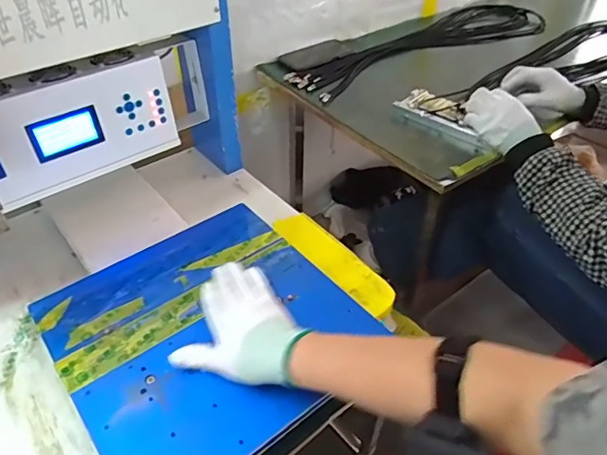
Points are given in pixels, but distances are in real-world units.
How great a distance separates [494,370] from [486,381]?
1.0cm

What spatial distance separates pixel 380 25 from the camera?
1.079m

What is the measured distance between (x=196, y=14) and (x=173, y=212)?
269mm

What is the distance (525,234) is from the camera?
29.22 inches

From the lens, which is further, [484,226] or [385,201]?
[385,201]

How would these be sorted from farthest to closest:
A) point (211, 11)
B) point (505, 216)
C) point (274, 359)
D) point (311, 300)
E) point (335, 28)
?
1. point (335, 28)
2. point (505, 216)
3. point (211, 11)
4. point (311, 300)
5. point (274, 359)

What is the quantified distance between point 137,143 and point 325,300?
0.350 metres

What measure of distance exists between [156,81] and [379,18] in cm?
62.7

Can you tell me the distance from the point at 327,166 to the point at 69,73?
75.5 centimetres

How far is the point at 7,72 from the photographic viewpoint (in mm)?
516

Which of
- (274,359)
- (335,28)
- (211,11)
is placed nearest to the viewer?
(274,359)

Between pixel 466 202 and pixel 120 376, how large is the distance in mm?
567

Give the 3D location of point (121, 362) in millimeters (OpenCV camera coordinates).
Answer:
(-188, 139, 489)

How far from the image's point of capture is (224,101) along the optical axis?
0.710 m

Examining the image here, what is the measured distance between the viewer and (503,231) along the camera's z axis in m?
0.755

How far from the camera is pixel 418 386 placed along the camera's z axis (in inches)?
15.19

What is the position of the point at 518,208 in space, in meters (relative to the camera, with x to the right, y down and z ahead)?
(0.324, -0.028, 0.720)

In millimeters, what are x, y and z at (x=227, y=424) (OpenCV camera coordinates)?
(-71, 184, 443)

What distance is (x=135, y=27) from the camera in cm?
57.3

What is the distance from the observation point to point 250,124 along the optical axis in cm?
98.1

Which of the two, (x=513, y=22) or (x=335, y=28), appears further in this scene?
(x=513, y=22)

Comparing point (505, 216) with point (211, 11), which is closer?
point (211, 11)

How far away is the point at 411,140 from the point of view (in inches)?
30.73
